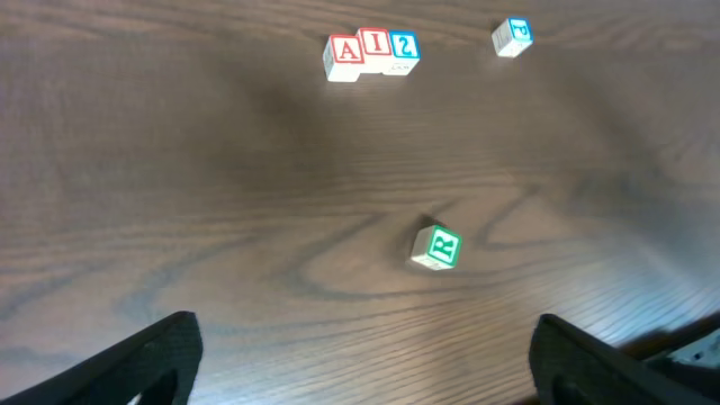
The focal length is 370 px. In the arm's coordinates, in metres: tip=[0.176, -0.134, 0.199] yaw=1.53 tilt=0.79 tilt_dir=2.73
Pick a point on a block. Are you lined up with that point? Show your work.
Block: at (513, 33)
Spot straight below the gripper: (267, 311)
Offset right in the picture ≈ 0.241 m
Offset up in the picture ≈ 0.301 m
Picture right, in the arm's axes = (cos(yaw), sin(yaw)) = (cos(1.53), sin(1.53)) = (0.041, 0.999)
Picture up, in the arm's axes = (-sin(yaw), cos(yaw)) = (-0.999, 0.041)
Move = offset right · picture right + offset up · picture up = 0.241 · (0.041, 0.999) + 0.301 · (-0.999, 0.041) = (-0.291, 0.253) m
New position = tip + move = (0.176, -0.134) + (-0.291, 0.253) = (-0.115, 0.119) m
Length of the move = √((-0.291)² + 0.253²) = 0.386 m
Lined up (within 0.02 m)? 0.386 ≥ 0.02, so no
